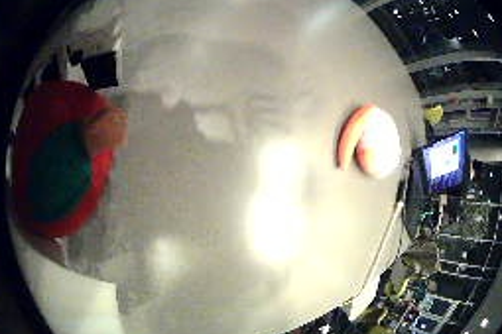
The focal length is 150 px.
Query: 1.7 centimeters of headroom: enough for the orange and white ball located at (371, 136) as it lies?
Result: No
